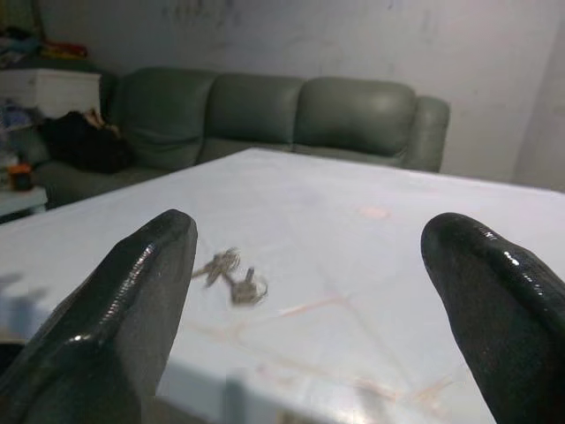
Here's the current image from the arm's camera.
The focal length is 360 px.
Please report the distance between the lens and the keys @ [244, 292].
31.3 cm
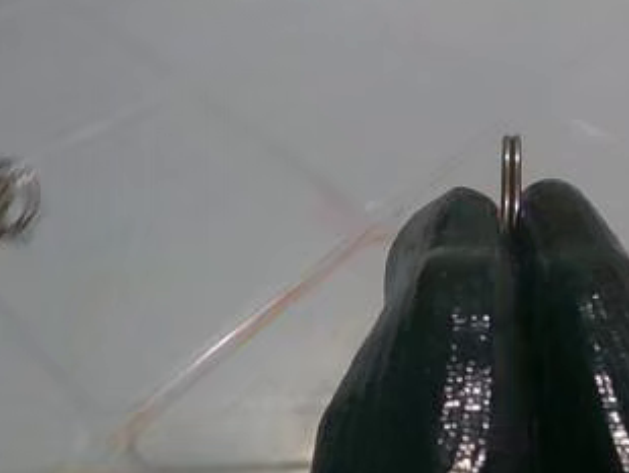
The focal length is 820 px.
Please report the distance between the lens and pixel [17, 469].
19.6 cm
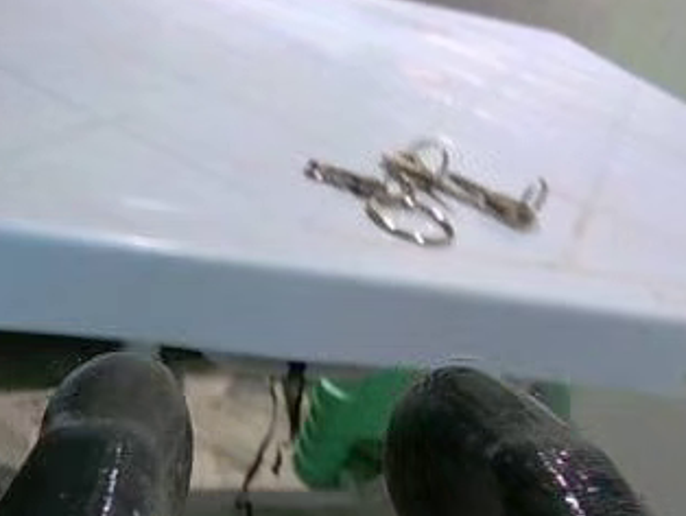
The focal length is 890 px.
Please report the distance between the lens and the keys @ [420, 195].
44.9 cm
